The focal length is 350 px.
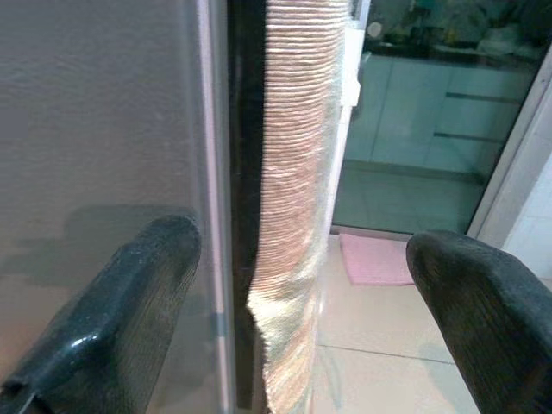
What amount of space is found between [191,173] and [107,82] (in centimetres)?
3.8

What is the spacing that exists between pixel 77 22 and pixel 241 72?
0.155 ft

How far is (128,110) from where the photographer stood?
0.111m

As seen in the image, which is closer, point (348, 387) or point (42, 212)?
point (42, 212)

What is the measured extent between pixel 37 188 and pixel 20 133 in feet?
0.064

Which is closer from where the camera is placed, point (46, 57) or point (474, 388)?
point (474, 388)

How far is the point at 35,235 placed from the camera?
136 mm

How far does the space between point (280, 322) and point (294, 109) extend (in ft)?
0.335

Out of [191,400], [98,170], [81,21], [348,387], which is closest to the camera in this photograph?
[81,21]

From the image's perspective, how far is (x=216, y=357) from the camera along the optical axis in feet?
0.620

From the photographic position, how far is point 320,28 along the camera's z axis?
97mm

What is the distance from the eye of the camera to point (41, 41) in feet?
0.331

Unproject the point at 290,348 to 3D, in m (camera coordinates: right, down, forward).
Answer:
(0.006, 0.072, 0.180)

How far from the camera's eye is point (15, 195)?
0.124m

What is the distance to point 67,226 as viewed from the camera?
131 millimetres

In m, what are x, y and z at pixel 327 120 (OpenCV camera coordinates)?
(0.016, -0.029, 0.115)

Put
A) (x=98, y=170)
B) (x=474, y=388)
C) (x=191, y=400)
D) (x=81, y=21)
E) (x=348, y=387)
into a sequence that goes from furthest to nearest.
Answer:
(x=348, y=387) → (x=191, y=400) → (x=98, y=170) → (x=81, y=21) → (x=474, y=388)

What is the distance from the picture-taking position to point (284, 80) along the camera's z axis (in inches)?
3.99

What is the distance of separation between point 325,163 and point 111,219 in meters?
0.080

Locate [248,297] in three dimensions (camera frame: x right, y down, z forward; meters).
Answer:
(-0.013, 0.041, 0.159)

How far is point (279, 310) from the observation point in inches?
6.42

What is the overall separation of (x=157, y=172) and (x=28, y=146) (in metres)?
0.046

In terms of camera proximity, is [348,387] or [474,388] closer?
[474,388]
